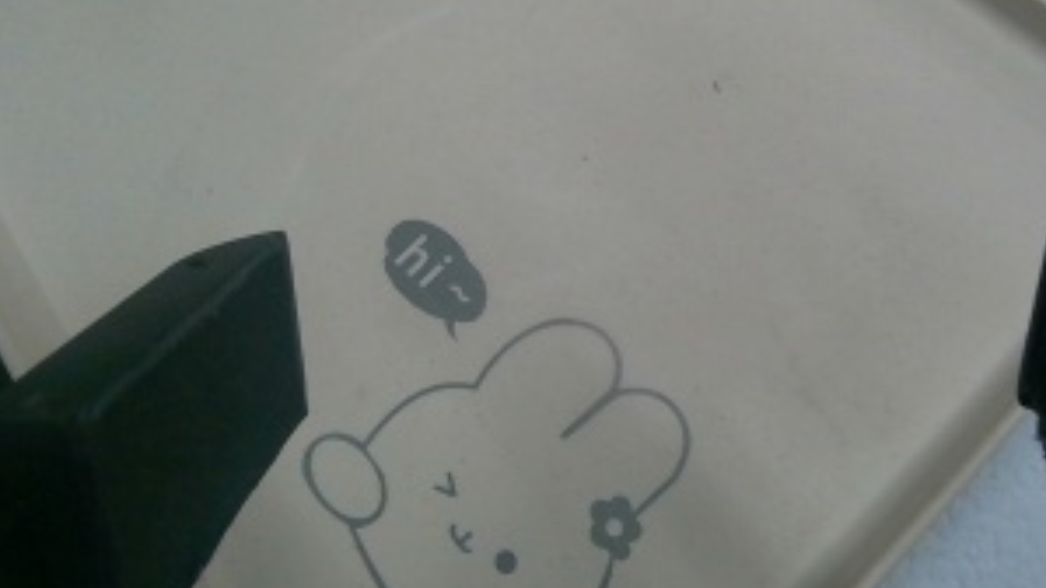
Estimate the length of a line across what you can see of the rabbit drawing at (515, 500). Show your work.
Physical size ≈ 7.4 cm
Edge pixels: (369, 576), (683, 414)
Size in the image = √((683 - 369)² + (576 - 414)²) = 353 px
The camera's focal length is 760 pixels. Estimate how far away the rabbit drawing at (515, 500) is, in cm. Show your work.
Depth = focal length × physical size / size in the image = 760 × 7.4 / 353 = 15.9 cm
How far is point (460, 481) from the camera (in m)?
0.164
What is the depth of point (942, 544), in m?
0.162
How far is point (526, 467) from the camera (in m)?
0.166
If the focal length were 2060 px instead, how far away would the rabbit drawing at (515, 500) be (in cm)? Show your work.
Depth = focal length × physical size / size in the image = 2060 × 7.4 / 353 = 43.2 cm
